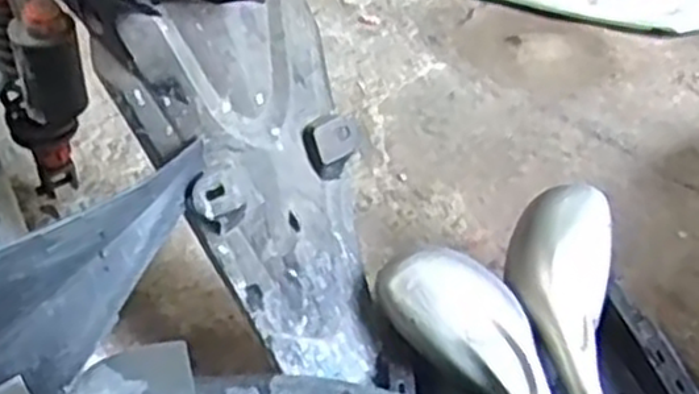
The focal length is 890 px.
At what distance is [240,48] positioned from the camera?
27.14 inches

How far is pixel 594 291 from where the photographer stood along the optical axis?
78.8cm

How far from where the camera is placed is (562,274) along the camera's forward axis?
790 mm

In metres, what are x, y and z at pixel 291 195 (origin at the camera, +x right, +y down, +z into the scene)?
(-0.046, -0.002, 0.728)

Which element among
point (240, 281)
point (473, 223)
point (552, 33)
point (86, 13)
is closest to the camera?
point (86, 13)

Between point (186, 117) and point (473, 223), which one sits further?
point (473, 223)

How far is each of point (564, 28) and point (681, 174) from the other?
31.1cm

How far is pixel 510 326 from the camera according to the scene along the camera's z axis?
75.3 centimetres

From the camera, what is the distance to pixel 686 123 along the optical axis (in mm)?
1116

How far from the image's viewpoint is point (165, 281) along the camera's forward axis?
3.015ft

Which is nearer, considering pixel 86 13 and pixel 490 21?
pixel 86 13

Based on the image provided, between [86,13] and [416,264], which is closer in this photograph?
[86,13]

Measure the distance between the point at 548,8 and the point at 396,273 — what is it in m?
0.652

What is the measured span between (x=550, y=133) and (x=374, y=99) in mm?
222

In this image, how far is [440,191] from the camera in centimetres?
100.6

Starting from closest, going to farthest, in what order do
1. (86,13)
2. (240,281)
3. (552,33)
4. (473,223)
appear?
(86,13) < (240,281) < (473,223) < (552,33)

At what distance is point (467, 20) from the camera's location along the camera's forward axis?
1232 mm

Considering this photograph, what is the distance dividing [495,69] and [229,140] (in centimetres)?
54.9

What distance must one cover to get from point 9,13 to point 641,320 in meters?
0.604

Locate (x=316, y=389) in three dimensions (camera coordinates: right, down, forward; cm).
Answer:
(-1.9, 11.6, 55.9)

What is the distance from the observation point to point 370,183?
1.017m

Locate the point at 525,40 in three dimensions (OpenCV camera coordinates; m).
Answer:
(0.242, -0.215, 1.200)

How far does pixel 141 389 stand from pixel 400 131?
57.9 centimetres
